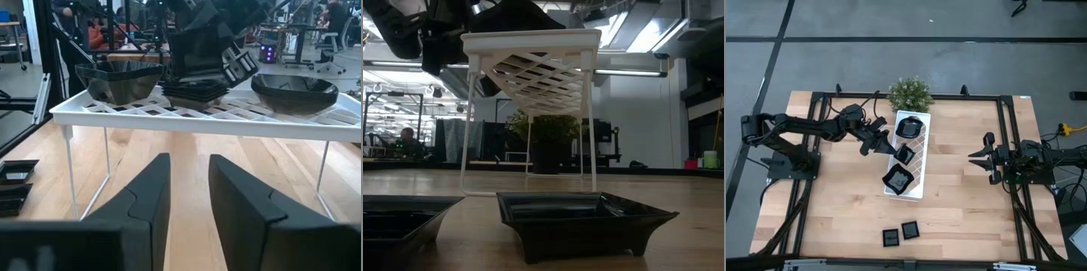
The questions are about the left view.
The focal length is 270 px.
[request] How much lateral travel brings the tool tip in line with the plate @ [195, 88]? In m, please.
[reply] For the plate @ [195, 88]: 0.023 metres right.
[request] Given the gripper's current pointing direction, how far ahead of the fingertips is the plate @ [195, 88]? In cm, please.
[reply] Approx. 22.2 centimetres.
